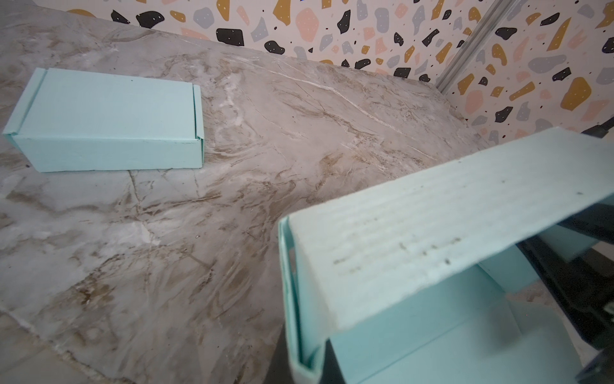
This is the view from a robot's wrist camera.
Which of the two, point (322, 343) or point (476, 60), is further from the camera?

Point (476, 60).

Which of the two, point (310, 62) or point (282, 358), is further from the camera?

Point (310, 62).

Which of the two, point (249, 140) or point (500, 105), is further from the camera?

Point (500, 105).

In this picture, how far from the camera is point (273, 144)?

13.2 inches.

